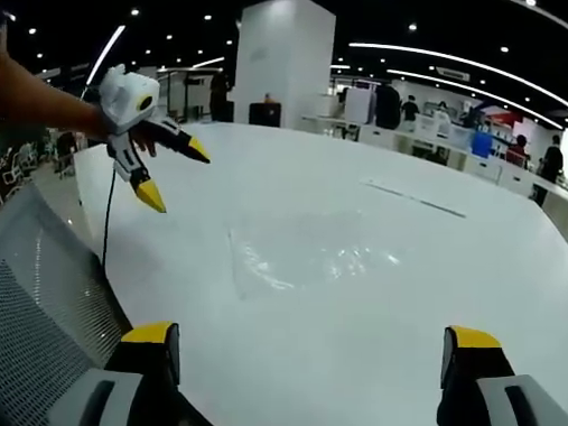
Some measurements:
the spot at column 232, row 403 depth from viewpoint (centimeters): 13.9
the spot at column 375, row 334 distance from the spot at column 465, row 185 (centimeters): 79.6
camera range to the spot at column 465, row 185 (centimeters): 69.4
